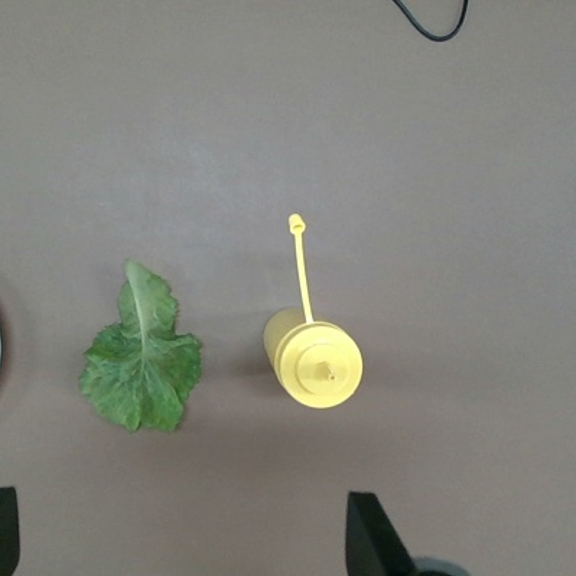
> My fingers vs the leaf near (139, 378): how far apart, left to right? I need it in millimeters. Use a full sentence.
Compared with the fingertips, the leaf near (139, 378) sits off to the side by 71 millimeters to the left.
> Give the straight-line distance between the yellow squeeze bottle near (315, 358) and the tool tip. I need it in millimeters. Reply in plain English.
Straight-line range from the fingertips to the yellow squeeze bottle near (315, 358): 254 millimeters.
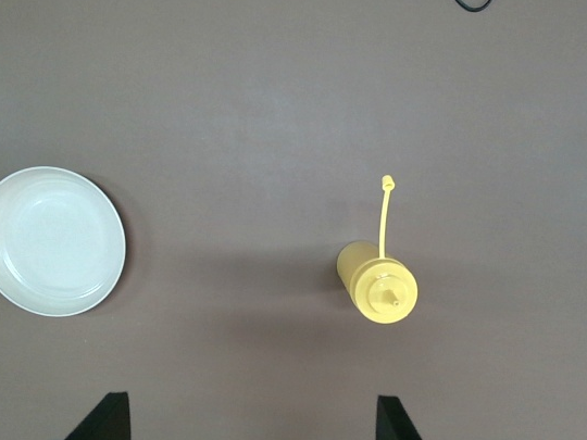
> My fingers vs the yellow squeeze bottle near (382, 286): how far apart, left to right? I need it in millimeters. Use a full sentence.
Compared with the fingertips, the yellow squeeze bottle near (382, 286) sits off to the side by 105 millimeters to the right.
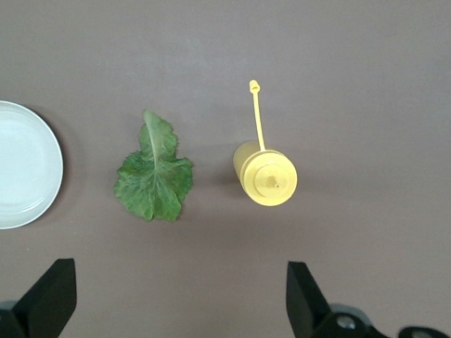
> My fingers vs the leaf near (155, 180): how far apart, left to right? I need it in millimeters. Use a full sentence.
Compared with the fingertips, the leaf near (155, 180) sits off to the side by 67 millimeters to the left.
